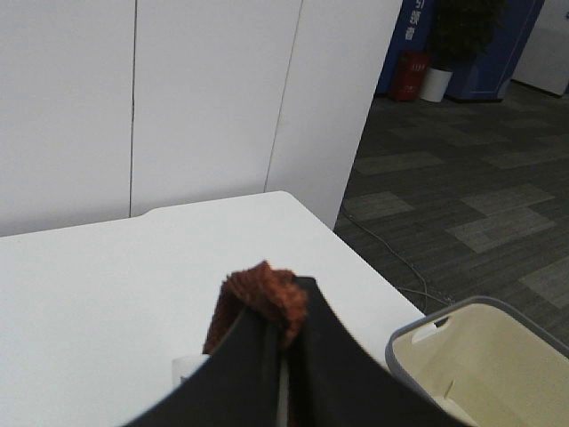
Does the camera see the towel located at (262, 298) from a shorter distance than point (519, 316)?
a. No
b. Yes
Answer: b.
